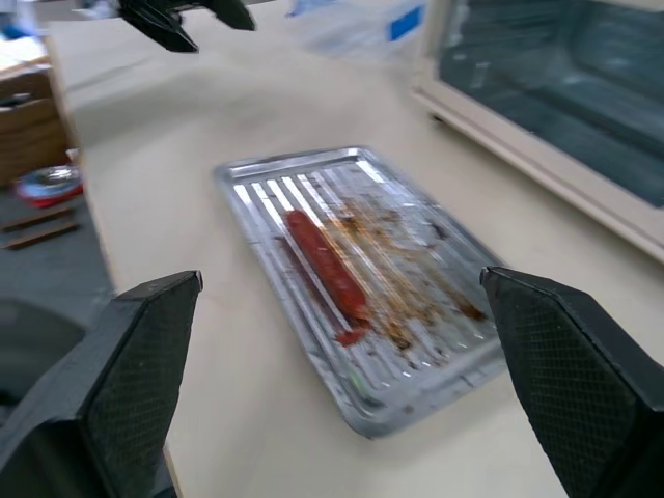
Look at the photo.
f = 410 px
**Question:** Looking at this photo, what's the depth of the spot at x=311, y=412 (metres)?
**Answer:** 0.194 metres

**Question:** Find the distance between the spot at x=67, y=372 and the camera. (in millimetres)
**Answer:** 61 millimetres

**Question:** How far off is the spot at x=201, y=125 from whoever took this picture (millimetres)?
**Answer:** 386 millimetres

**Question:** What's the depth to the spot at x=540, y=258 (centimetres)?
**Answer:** 27.3 centimetres

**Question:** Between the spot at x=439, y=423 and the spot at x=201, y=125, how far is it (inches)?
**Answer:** 12.9 inches

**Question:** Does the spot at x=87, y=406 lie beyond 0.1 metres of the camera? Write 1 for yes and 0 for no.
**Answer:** 0

